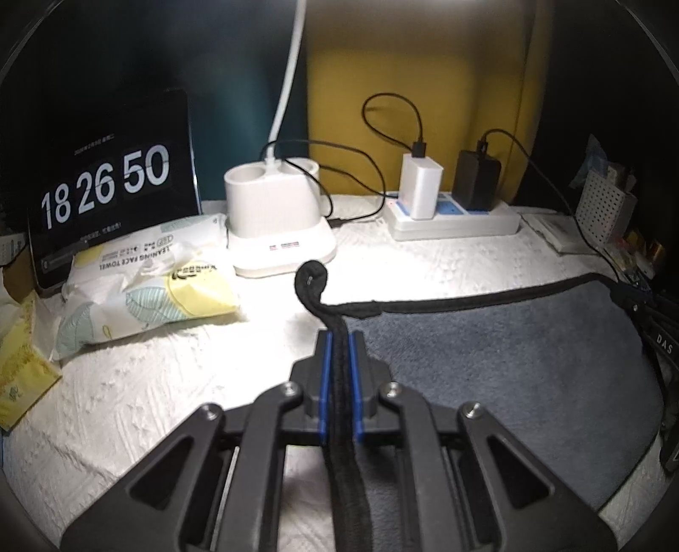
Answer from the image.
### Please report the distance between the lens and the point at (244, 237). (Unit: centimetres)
24.0 cm.

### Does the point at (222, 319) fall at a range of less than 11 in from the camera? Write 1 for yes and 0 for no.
1

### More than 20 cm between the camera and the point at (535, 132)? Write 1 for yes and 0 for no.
1

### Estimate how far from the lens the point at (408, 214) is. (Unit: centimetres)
25.9 cm.

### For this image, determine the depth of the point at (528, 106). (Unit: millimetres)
215 mm.

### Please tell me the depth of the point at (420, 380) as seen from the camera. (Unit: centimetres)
11.8 cm.

